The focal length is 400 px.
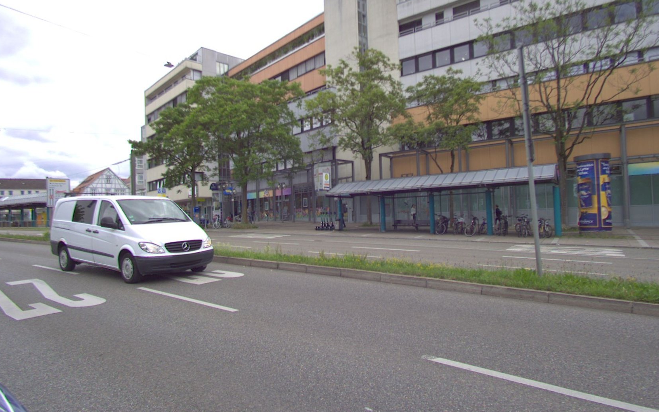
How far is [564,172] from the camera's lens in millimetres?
24474

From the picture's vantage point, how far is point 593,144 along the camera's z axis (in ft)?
91.8

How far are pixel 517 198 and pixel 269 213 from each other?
2831cm

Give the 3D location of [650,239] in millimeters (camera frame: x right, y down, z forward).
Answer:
(14834, 1508, 18746)

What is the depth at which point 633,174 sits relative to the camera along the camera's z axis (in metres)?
24.8

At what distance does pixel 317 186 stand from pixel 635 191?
2398 cm

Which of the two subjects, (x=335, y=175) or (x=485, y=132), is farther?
(x=485, y=132)

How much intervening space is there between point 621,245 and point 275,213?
32.2m

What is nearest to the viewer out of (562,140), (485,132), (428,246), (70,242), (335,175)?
(70,242)

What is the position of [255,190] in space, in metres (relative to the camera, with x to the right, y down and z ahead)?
(-9.63, -1.92, 50.91)

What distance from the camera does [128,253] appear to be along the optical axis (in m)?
8.31

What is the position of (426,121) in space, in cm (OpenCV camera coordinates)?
(745, -631, 3057)

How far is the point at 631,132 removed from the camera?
26873mm

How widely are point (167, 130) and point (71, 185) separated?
55.6ft

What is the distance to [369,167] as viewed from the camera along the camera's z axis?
3157 cm

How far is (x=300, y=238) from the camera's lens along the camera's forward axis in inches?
955

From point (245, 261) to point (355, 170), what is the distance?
29574 millimetres

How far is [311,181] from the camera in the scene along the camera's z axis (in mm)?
42790

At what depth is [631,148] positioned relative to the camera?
26.8 m

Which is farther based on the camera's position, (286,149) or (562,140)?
(286,149)

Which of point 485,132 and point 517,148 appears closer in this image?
point 517,148

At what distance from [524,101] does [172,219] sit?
829 centimetres

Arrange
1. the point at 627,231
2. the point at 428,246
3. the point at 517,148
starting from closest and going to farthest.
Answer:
the point at 428,246 → the point at 627,231 → the point at 517,148
